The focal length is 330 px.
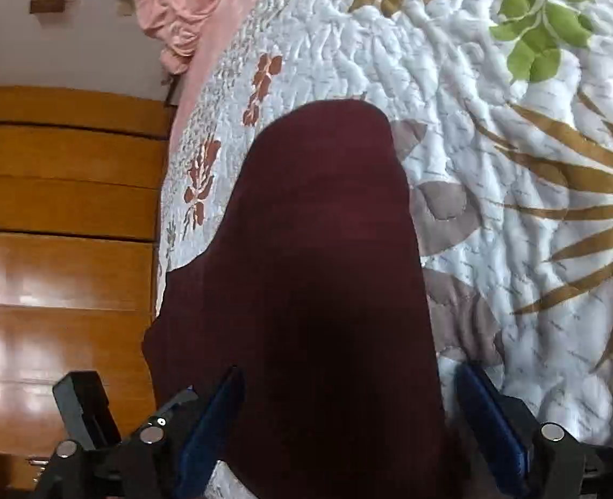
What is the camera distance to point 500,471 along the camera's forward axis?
0.062m

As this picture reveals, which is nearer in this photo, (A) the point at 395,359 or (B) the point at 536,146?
(B) the point at 536,146

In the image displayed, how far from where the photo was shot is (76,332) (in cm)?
143.5

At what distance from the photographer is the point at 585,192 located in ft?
0.219

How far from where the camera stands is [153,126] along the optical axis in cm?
211.0

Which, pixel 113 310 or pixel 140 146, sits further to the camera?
pixel 140 146

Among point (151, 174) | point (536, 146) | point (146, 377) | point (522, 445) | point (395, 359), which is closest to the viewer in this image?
point (522, 445)

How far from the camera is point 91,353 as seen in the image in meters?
1.447

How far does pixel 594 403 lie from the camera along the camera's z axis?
57mm

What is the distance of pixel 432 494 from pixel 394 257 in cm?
9.2

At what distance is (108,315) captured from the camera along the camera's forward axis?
1575 mm

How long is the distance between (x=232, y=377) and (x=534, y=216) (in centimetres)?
11.3

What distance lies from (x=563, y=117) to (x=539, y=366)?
0.255ft

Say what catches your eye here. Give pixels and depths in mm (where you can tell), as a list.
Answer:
- pants [317, 288]
- wooden wardrobe [26, 234]
- quilt [593, 180]: 65 mm

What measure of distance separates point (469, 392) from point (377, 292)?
0.049 meters

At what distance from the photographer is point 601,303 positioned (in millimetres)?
60

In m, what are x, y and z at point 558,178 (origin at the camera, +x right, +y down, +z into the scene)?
(0.073, -0.023, 0.075)

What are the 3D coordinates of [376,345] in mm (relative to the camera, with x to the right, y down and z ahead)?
(25, 34, 113)
